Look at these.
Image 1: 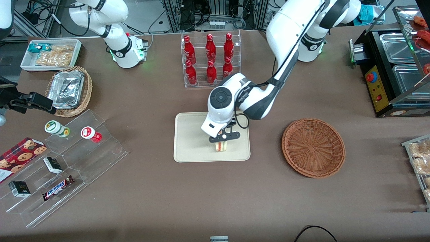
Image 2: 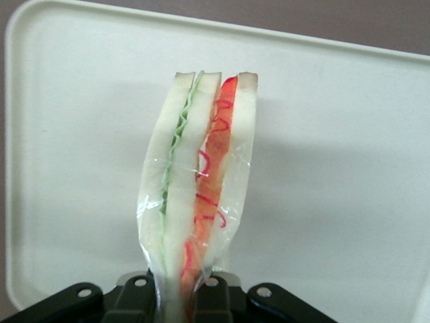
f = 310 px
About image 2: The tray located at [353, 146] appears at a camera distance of 10.0 inches.
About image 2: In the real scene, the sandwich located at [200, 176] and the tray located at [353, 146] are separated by 6.8 inches, point to point.
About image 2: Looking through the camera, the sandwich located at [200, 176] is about 5.1 inches away.
